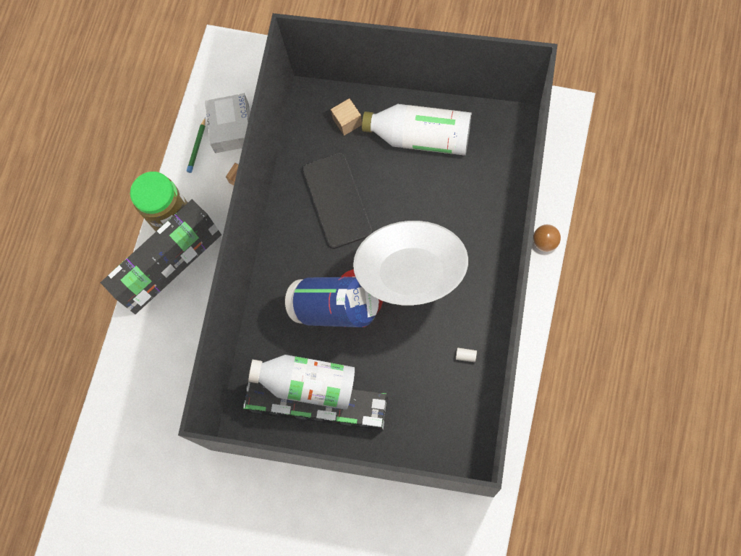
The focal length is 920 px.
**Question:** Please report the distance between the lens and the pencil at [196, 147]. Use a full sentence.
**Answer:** The estimated depth of the pencil at [196, 147] from the camera is 1.43 m.

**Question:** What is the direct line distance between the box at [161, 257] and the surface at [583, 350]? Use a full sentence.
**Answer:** The actual distance between the box at [161, 257] and the surface at [583, 350] is close to 1.00 m.

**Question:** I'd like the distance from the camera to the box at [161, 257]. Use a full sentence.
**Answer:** In this image, the depth of the box at [161, 257] is roughly 1.30 m.

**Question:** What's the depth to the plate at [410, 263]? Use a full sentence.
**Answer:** The depth of the plate at [410, 263] is 1.24 m.

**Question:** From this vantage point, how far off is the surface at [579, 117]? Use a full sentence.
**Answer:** From where the picture was taken, the surface at [579, 117] is about 1.41 m away.

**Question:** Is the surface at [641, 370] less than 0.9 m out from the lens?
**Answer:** no

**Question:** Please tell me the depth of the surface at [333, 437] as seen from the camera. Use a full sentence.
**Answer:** The surface at [333, 437] is at a depth of 1.30 m.

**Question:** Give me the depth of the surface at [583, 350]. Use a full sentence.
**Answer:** The distance from the camera to the surface at [583, 350] comes out to 1.94 m.

